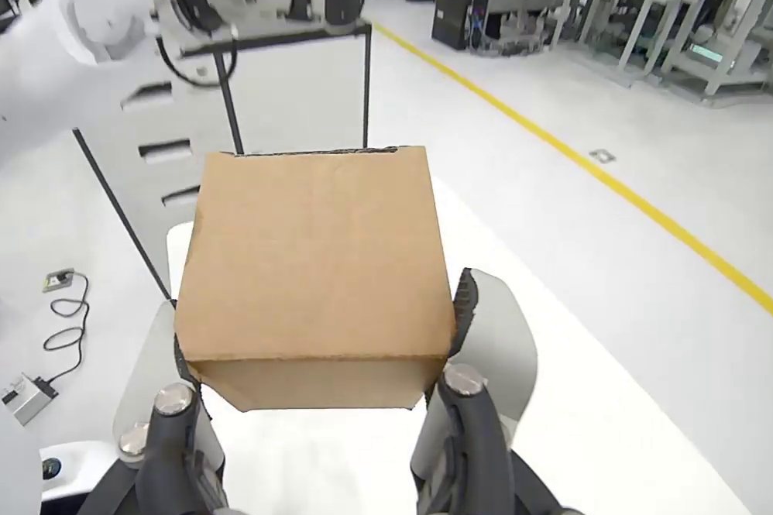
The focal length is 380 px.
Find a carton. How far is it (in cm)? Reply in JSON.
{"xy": [316, 253], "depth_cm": 11.3}
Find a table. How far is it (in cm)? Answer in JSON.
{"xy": [328, 446], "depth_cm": 46.2}
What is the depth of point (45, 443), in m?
1.190
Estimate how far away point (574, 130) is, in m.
2.315
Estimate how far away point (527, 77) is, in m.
2.888
